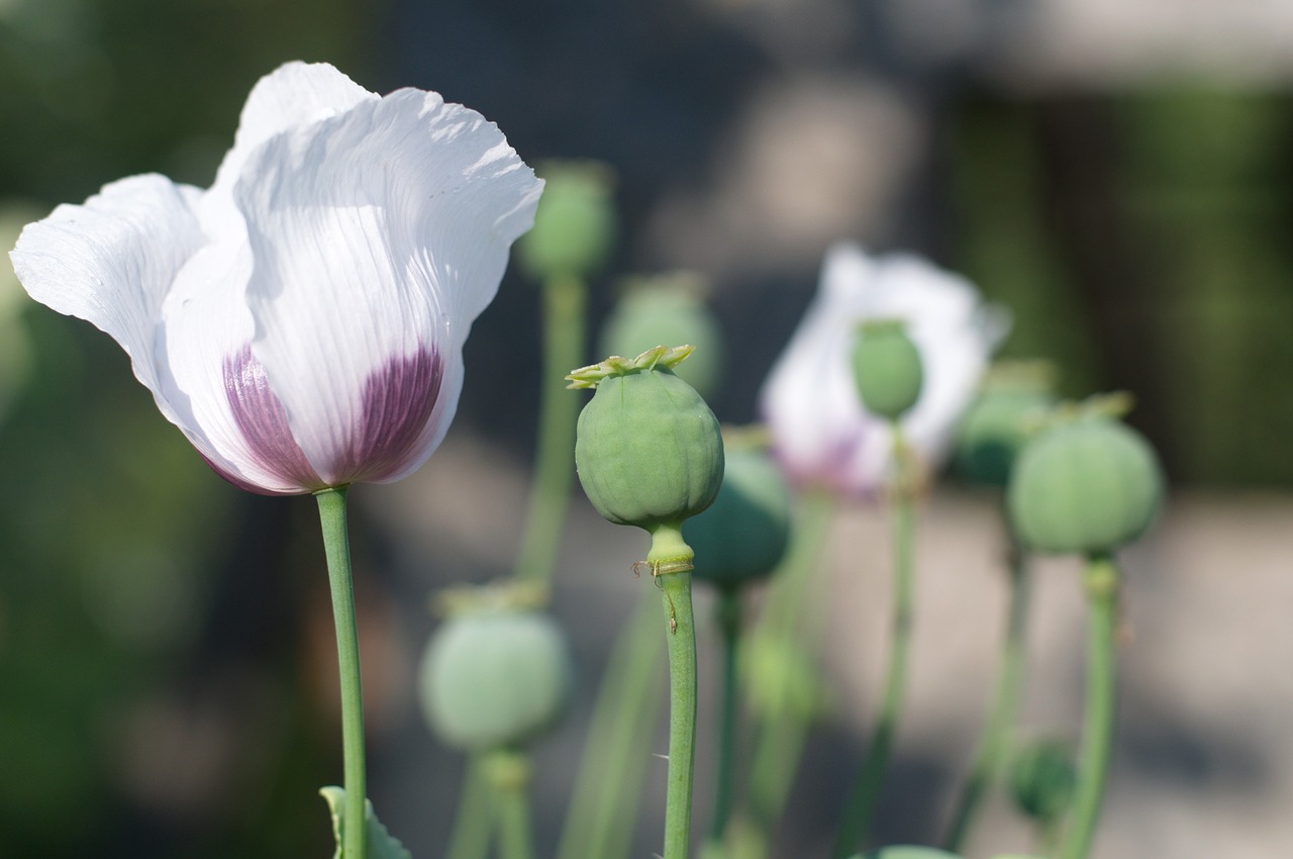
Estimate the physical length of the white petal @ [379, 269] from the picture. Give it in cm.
8.8 cm
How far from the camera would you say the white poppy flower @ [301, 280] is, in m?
0.469 m
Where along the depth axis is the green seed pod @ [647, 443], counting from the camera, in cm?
43.4 cm
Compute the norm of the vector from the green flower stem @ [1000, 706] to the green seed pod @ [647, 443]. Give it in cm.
26.6 cm
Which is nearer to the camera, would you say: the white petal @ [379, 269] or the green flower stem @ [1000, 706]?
the white petal
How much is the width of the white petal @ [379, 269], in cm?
5.4 cm
